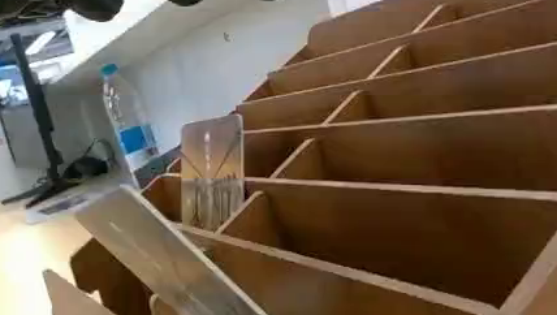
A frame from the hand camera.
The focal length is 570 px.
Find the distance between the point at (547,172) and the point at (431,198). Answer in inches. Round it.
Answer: 1 in.
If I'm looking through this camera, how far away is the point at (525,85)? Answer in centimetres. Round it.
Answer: 14 cm.
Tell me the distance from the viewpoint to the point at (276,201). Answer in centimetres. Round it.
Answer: 16 cm.
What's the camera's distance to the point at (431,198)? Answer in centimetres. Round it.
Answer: 11 cm.
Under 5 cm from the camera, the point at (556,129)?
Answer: No.
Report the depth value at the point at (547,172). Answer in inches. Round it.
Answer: 5 in.
